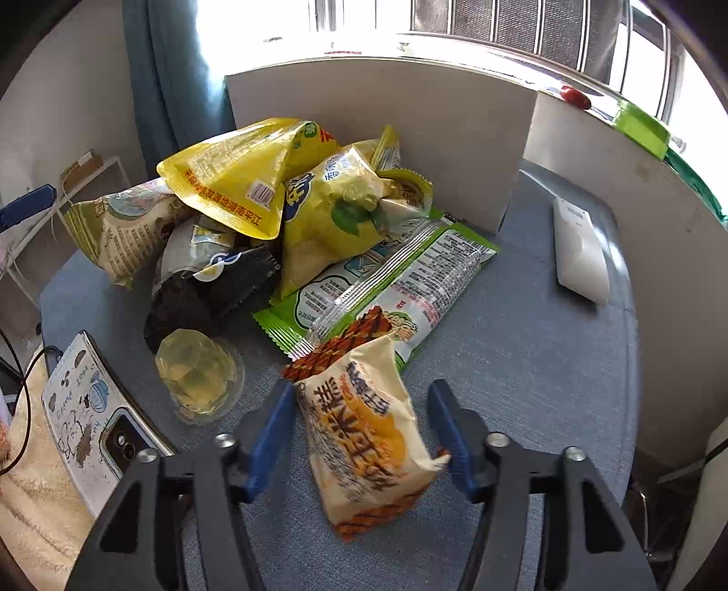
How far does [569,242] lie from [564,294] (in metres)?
0.047

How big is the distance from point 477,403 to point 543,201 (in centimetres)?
24.5

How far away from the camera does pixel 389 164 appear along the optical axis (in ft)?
0.501

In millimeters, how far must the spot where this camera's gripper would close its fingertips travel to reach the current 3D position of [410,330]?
37

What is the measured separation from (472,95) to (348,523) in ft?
0.751

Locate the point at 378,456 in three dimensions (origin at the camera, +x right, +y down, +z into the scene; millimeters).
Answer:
(6, 44, 79)

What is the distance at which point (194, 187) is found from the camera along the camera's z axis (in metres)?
0.122

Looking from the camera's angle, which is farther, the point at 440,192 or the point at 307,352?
the point at 440,192

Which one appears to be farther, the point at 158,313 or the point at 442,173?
the point at 442,173

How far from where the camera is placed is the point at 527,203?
22.8cm

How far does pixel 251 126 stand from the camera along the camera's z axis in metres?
0.152

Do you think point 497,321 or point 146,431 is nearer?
point 146,431

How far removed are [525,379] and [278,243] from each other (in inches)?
5.74

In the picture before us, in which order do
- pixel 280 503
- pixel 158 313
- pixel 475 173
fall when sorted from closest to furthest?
pixel 280 503 < pixel 158 313 < pixel 475 173

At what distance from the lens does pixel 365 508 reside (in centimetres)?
7.9

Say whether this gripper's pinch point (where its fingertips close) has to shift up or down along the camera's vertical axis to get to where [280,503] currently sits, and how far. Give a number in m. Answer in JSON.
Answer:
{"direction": "down", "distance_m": 0.043}

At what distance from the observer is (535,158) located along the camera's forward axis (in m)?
0.307

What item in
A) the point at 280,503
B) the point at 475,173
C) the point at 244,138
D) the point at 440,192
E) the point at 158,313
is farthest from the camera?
the point at 440,192

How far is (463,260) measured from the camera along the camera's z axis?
15.6cm

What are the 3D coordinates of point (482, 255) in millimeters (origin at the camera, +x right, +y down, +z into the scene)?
(79, -37, 164)

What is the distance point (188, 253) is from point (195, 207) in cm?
2.6

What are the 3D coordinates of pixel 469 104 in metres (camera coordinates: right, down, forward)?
(0.069, -0.131, 0.128)

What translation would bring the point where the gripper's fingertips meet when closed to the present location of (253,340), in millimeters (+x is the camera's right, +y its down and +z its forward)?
(-57, -22, 13)

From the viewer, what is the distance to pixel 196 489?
5.2 centimetres

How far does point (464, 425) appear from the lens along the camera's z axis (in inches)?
3.28

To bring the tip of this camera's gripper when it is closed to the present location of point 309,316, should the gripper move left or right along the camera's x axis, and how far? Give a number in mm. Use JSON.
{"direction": "left", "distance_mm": 25}

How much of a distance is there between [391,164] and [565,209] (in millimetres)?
187
